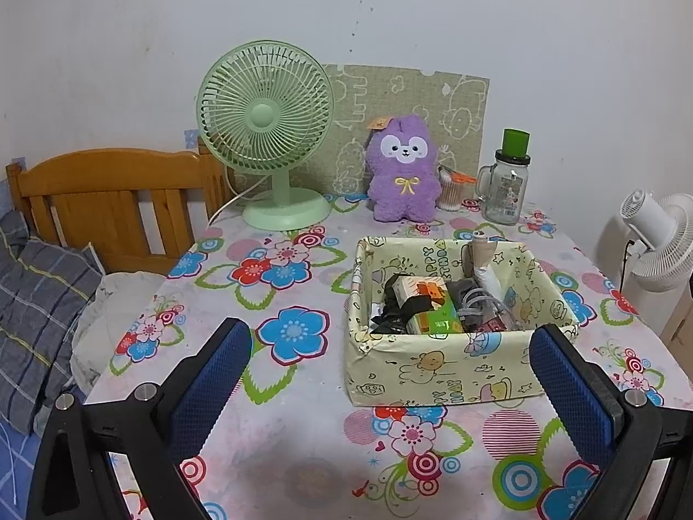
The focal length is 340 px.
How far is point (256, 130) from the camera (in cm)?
45.8
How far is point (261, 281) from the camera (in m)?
0.445
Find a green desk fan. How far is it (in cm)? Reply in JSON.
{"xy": [265, 101], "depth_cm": 44.3}
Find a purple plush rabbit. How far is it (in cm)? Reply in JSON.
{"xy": [401, 153], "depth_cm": 63.3}
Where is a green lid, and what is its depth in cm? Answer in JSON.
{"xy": [516, 140], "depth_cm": 59.7}
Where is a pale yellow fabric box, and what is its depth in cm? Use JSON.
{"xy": [410, 369], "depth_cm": 24.6}
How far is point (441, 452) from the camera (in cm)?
24.0
